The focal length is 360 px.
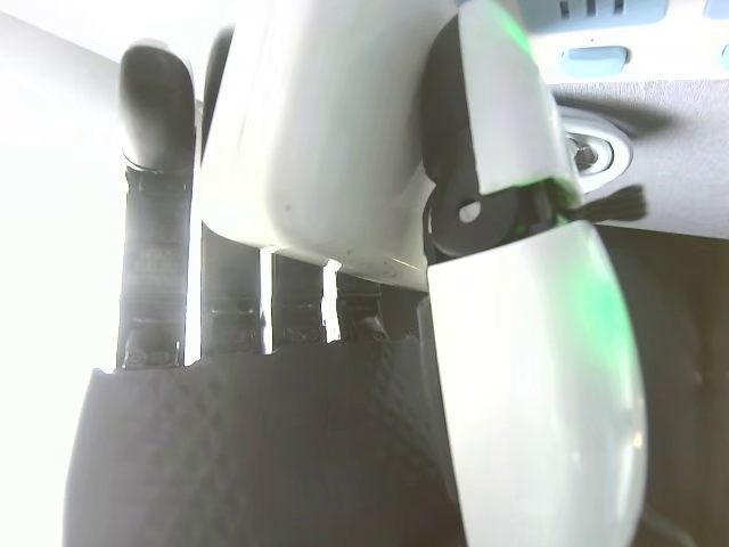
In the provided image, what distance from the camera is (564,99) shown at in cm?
19.7
